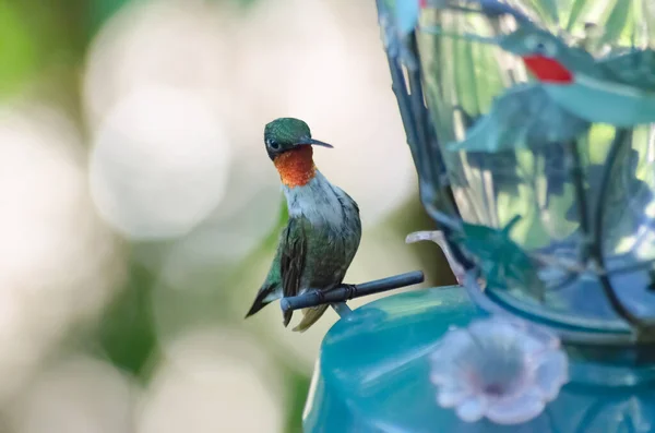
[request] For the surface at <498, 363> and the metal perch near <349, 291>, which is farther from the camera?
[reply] My answer is the metal perch near <349, 291>.
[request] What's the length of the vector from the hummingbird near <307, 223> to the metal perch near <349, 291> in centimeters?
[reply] Close to 3.1 cm.
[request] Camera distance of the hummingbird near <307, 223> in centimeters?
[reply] Estimated at 41.5 cm.
